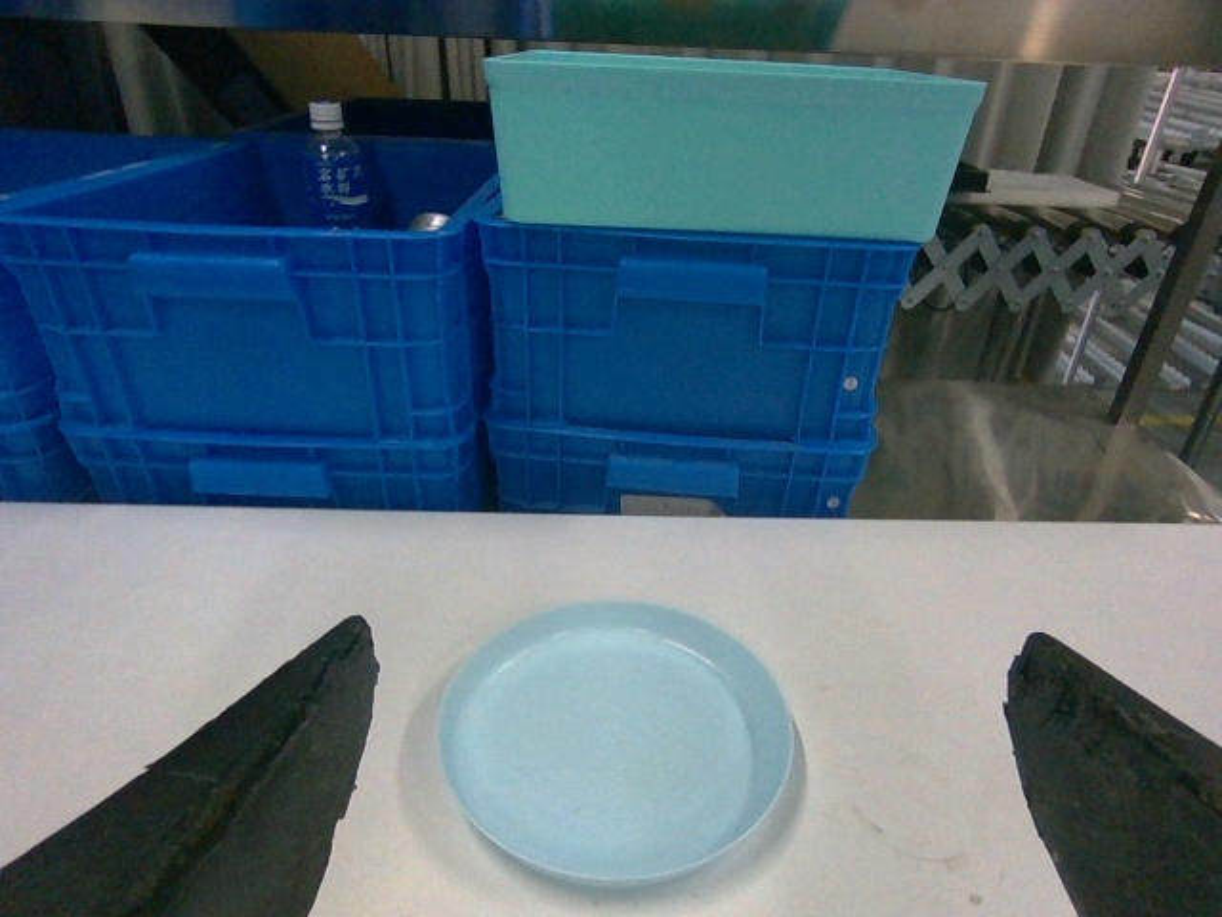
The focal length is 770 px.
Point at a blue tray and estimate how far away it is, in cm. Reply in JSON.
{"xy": [615, 742], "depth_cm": 40.5}
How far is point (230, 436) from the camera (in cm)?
57.7
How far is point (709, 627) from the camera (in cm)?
46.2
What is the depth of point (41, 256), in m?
0.511
